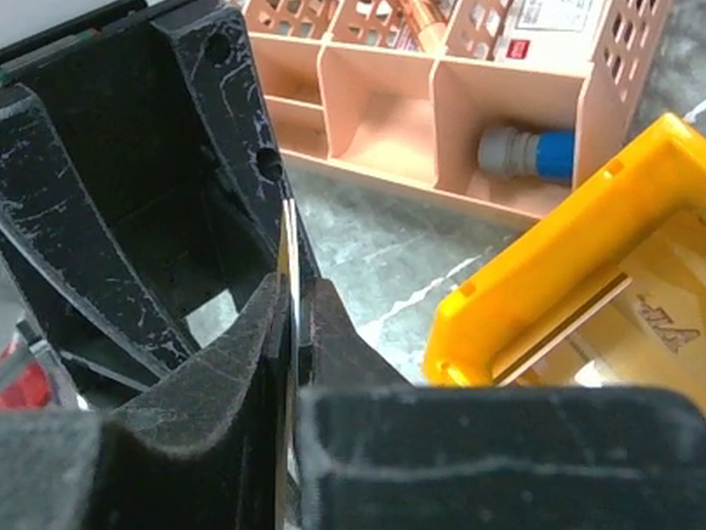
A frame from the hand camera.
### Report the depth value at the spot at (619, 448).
The depth is 0.034 m.

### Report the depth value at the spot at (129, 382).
The depth is 0.177 m.

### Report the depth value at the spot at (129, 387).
The depth is 0.184 m.

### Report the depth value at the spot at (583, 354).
The depth is 0.364 m.

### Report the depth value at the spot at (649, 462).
The depth is 0.033 m.

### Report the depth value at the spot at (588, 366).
The depth is 0.361 m.

